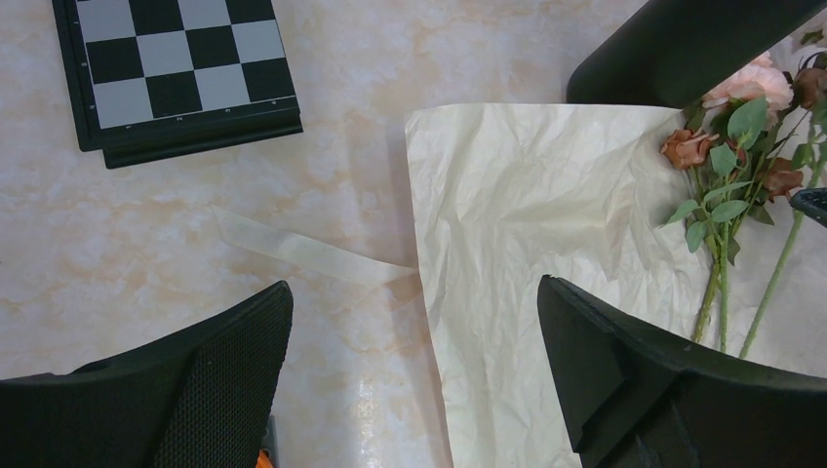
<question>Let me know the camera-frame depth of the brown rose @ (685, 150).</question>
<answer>Approximately 41.3cm</answer>
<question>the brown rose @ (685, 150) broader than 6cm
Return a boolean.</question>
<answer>False</answer>
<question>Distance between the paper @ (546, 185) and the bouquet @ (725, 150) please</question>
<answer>Approximately 20.7cm</answer>
